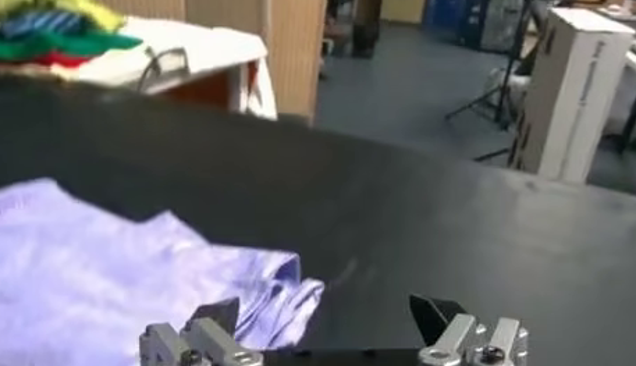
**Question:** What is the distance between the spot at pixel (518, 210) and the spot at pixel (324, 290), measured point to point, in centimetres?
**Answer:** Approx. 25.5 centimetres.

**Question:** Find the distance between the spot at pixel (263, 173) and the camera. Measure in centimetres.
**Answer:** Approx. 57.3 centimetres.

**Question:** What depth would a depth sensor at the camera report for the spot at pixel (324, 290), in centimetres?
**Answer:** Approx. 36.8 centimetres.

